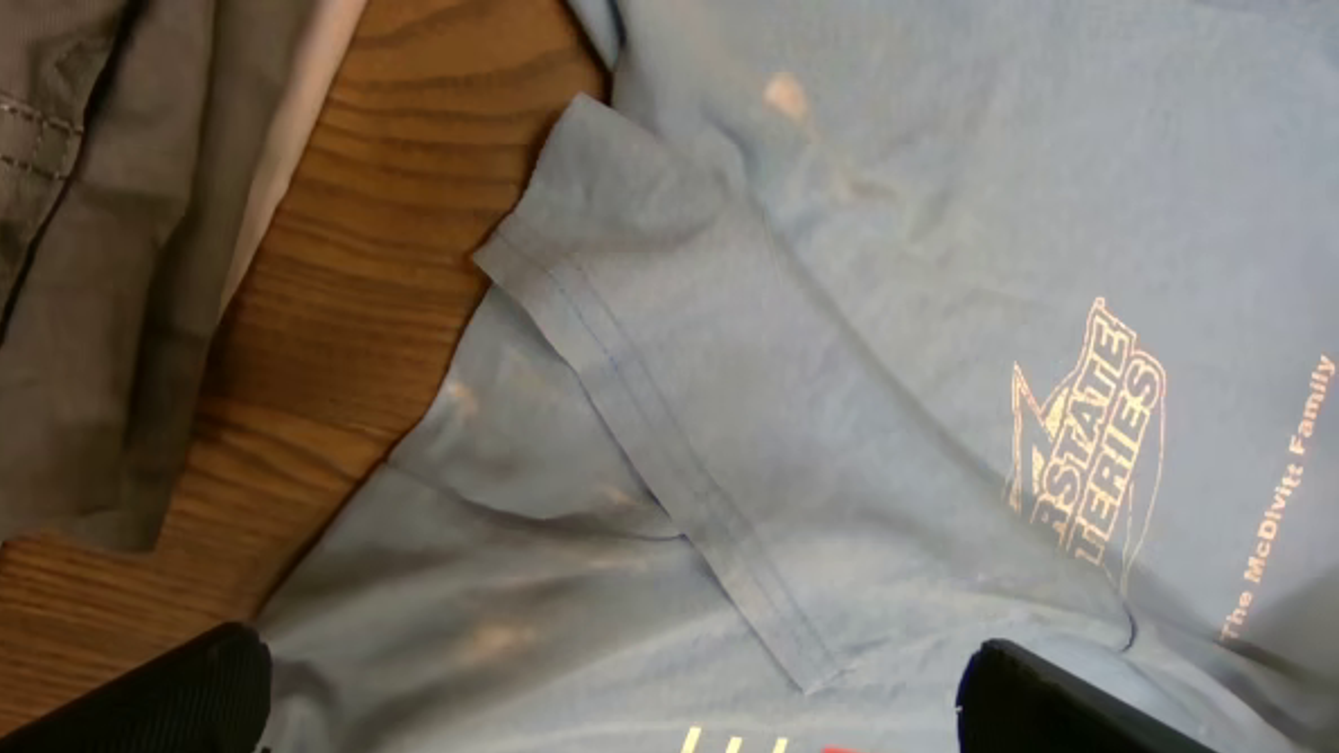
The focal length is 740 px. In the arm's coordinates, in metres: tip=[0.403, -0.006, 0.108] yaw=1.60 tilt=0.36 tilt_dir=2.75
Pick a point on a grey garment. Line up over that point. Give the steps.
Grey garment: pixel (64, 452)
Where the gripper would land: (556, 474)
Offset right in the picture: about -0.092 m
Offset up in the picture: about 0.021 m
Picture right, in the arm's axes = (cos(yaw), sin(yaw)) = (cos(1.60), sin(1.60)) = (-0.029, 1.000)
Picture up, in the arm's axes = (-sin(yaw), cos(yaw)) = (-1.000, -0.029)
Move = offset right * picture right + offset up * picture up = -0.092 * (-0.029, 1.000) + 0.021 * (-1.000, -0.029) = (-0.018, -0.093) m
Target = tip + move = (0.403, -0.006) + (-0.018, -0.093) = (0.385, -0.099) m
Length of the move = sqrt((-0.018)^2 + (-0.093)^2) = 0.095 m
Lined up before the move (within 0.02 m)? 0.095 >= 0.02, so no
